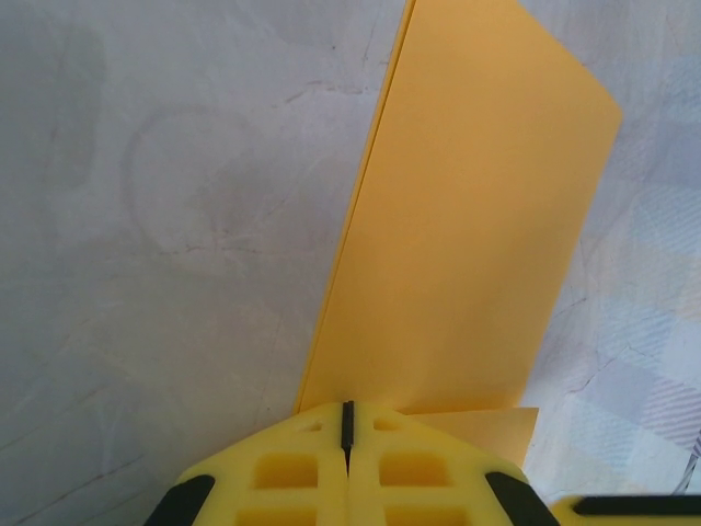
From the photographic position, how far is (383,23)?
0.245ft

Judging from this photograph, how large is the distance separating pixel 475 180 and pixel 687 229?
0.211 m

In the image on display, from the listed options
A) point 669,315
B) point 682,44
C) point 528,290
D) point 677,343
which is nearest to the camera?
point 528,290

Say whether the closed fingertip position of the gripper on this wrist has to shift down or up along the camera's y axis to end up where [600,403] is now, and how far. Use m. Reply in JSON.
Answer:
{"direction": "down", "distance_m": 0.037}

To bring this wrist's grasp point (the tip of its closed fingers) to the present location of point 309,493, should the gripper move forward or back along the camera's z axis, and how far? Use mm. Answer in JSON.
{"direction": "back", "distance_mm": 34}

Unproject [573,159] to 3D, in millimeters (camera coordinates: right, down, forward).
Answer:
(70, -32, 130)

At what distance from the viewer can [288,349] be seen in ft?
0.264

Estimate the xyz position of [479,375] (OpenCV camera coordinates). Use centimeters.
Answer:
(4.0, 3.3, 12.7)

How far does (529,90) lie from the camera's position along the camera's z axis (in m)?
0.107

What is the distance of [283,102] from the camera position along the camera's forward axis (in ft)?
0.219

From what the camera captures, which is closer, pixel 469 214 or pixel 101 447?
pixel 101 447

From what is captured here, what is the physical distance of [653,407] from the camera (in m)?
0.309

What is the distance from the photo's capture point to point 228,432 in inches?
3.03

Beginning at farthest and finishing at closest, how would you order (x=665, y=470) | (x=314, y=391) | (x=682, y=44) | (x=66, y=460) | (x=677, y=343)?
(x=665, y=470) > (x=677, y=343) > (x=682, y=44) > (x=314, y=391) > (x=66, y=460)

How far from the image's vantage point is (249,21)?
60mm

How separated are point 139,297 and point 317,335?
0.034 m

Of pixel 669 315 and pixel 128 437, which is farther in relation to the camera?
pixel 669 315

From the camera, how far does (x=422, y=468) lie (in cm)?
7.1

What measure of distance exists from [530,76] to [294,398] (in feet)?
0.310

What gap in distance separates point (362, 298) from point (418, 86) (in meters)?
0.044

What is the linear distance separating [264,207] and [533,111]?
80 mm

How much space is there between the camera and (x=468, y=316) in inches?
4.54

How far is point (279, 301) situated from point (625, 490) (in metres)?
0.378

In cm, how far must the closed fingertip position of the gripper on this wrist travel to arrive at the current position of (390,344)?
2.0

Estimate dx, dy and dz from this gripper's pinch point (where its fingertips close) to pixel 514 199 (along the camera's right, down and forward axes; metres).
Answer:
(0.045, -0.052, 0.022)

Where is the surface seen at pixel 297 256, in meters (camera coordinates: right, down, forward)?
(-0.008, -0.001, 0.076)

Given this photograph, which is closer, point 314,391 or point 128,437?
point 128,437
